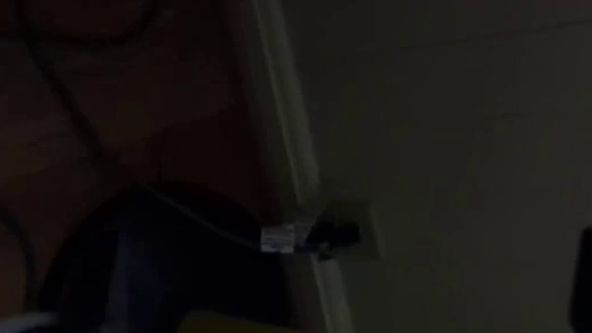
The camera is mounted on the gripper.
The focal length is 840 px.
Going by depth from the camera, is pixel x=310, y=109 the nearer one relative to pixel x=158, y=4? No.
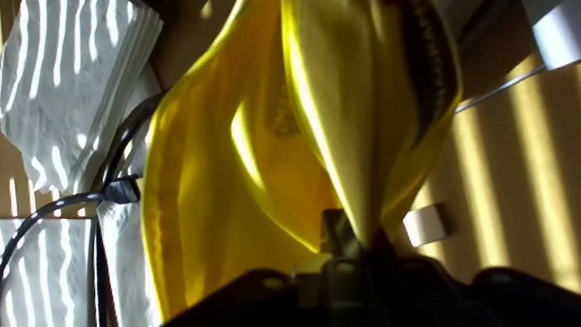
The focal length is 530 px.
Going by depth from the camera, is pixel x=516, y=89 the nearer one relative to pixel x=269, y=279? No.
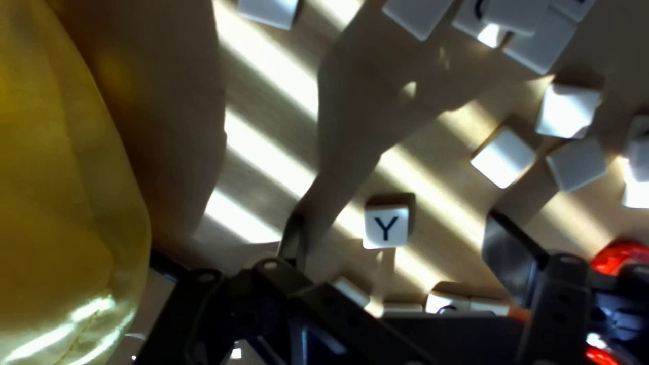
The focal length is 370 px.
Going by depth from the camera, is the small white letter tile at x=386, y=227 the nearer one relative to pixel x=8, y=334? No.
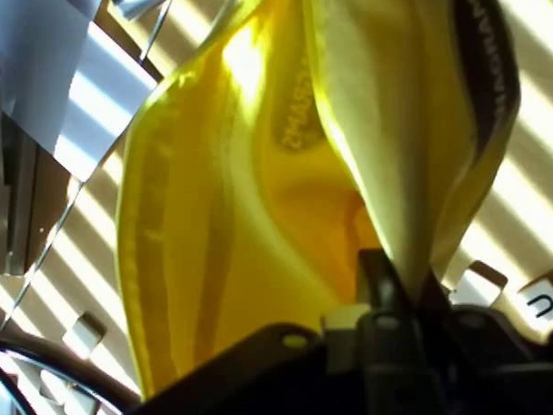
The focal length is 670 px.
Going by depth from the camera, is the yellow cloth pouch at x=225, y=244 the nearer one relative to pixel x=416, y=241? No.
